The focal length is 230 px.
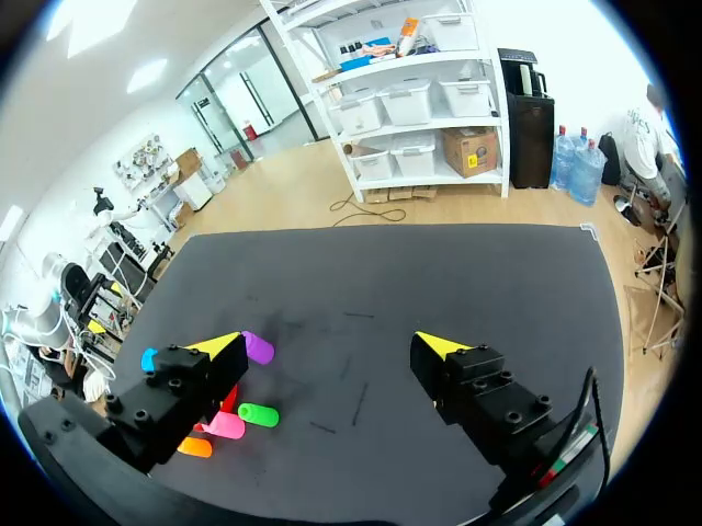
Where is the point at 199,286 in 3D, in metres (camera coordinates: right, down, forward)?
(-0.356, 0.079, 0.521)

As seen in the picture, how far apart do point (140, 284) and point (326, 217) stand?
176.6 cm

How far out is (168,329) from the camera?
1.500 feet

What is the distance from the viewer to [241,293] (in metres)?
0.438

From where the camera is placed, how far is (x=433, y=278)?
306 mm

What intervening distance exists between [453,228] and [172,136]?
4528 mm

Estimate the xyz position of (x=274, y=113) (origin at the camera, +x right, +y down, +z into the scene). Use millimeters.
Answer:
(-1051, -2411, 3283)

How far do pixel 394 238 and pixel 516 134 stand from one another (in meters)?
1.385

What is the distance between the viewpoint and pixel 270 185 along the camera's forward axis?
2.763 metres

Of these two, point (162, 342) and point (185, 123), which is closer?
point (162, 342)

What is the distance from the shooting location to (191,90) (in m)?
2.730

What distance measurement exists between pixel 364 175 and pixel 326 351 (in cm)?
151.2

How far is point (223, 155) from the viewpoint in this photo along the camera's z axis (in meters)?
3.882

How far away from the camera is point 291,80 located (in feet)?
8.471

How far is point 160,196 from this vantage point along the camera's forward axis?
3.004m

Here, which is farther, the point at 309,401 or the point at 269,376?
the point at 269,376

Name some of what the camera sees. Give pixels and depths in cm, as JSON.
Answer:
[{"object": "purple cylinder", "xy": [258, 345], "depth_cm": 29.4}]

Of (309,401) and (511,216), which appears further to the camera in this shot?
(511,216)
